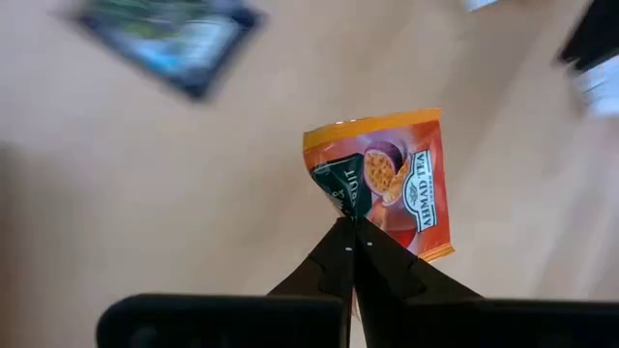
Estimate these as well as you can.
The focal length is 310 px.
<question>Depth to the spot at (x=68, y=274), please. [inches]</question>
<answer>It's about 6.1 inches away.</answer>
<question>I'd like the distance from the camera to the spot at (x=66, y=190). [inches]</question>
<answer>Maybe 6.1 inches.</answer>
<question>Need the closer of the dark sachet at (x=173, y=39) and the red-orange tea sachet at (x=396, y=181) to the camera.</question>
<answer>The red-orange tea sachet, I think.</answer>
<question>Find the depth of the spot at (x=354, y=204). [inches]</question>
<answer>It's 4.2 inches away.</answer>
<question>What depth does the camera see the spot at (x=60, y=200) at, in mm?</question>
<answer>Estimated at 155 millimeters.</answer>
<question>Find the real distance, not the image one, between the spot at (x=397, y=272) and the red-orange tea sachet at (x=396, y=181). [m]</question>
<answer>About 0.055 meters apart.</answer>
